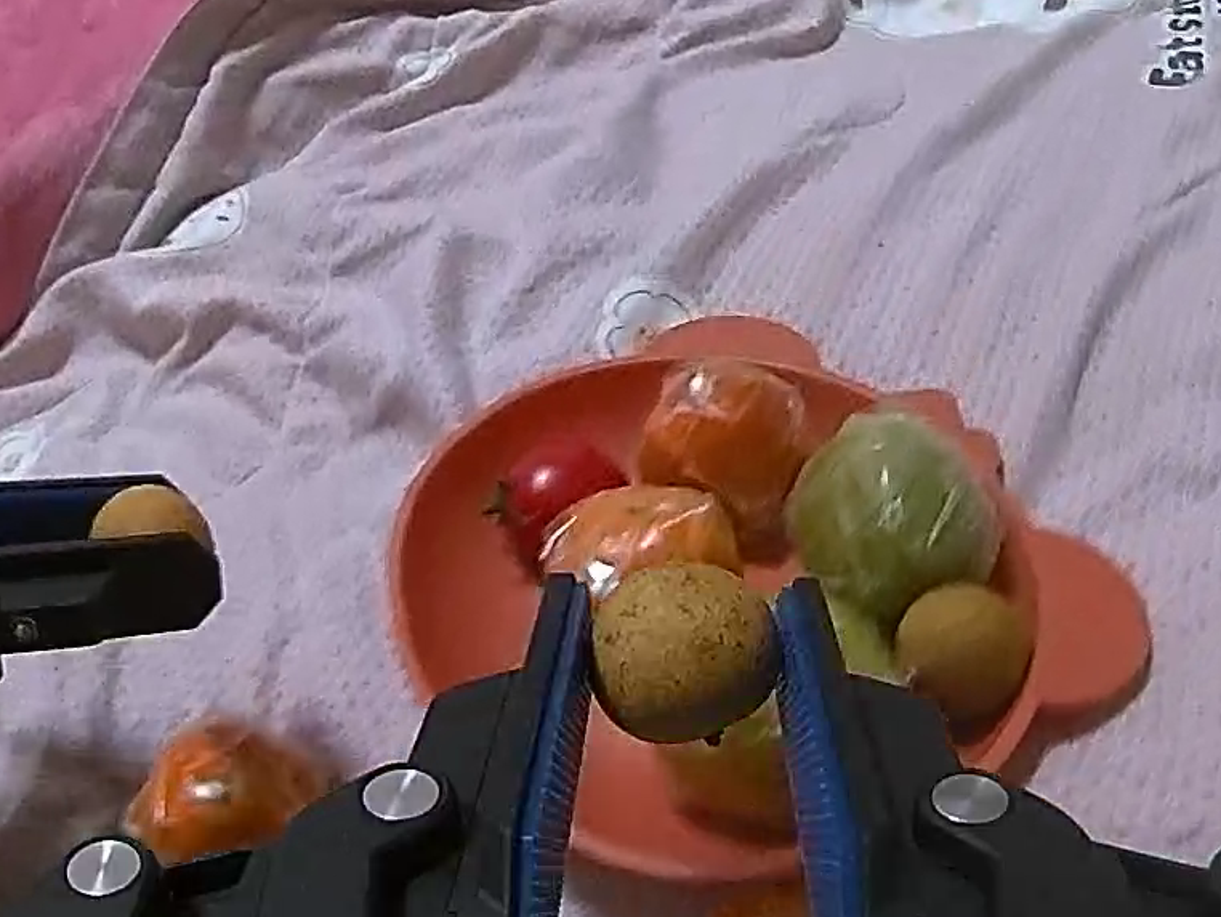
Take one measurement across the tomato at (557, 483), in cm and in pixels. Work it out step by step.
Physical span ≈ 2.9 cm
Edges: (508, 531), (595, 448)
Apparent span = √((595 - 508)² + (531 - 448)²) = 120 px
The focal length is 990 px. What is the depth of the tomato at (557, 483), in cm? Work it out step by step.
Distance = focal length × physical span / apparent span = 990 × 2.9 / 120 = 23.9 cm
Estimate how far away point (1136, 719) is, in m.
0.168
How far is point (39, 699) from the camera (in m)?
0.219
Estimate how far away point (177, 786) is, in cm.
17.5
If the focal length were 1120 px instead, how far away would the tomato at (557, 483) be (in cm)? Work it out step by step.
Distance = focal length × physical span / apparent span = 1120 × 2.9 / 120 = 27.1 cm
